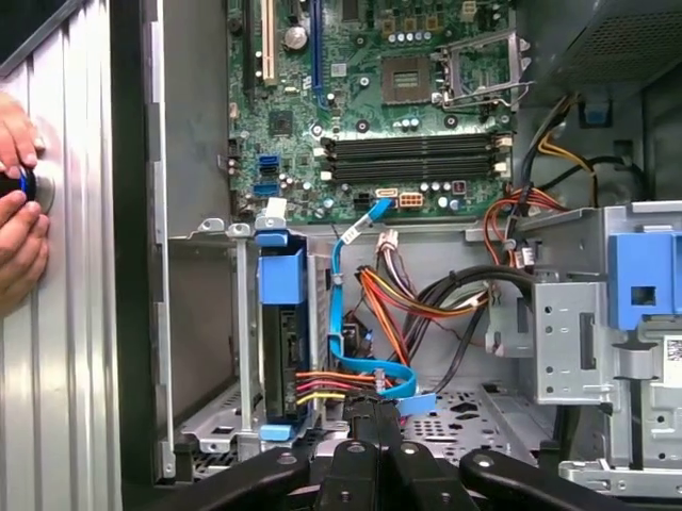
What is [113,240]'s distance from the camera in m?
0.227

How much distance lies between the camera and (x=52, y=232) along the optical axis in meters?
0.424

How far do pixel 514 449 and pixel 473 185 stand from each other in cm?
20.8

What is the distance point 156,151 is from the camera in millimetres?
230

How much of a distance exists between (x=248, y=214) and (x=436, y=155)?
17.3 centimetres

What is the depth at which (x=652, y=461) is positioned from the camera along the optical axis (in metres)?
0.206

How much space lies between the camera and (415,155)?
358 millimetres

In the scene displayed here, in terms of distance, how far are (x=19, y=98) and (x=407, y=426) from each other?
1.594ft

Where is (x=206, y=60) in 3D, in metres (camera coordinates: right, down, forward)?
(-0.111, -0.165, 0.345)

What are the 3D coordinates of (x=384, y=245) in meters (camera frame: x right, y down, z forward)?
(0.037, -0.013, 0.358)

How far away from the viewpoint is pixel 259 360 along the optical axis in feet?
0.798

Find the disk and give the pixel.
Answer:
(283, 340)

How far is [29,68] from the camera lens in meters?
0.423

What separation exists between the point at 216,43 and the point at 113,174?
202mm

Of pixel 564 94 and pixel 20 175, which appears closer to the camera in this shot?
pixel 564 94

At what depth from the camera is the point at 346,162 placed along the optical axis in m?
0.366

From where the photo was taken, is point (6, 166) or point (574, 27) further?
point (6, 166)

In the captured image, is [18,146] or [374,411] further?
[18,146]
